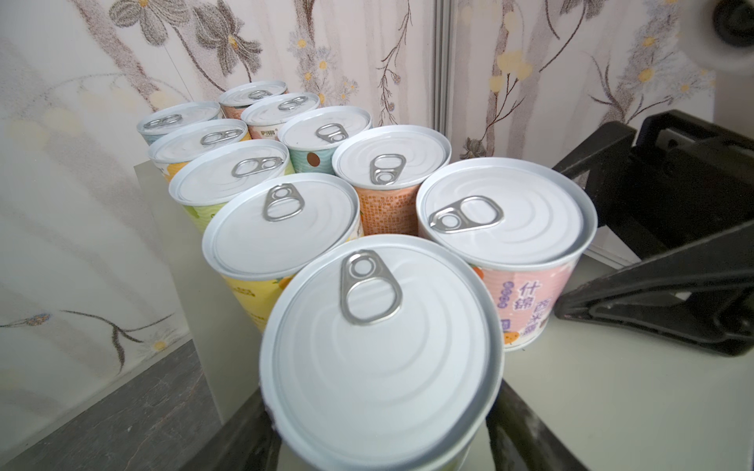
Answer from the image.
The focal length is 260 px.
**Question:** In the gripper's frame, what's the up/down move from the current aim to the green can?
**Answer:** up 2.3 cm

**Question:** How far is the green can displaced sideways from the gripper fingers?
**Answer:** left 0.1 cm

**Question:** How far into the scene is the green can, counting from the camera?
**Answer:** 7.7 cm

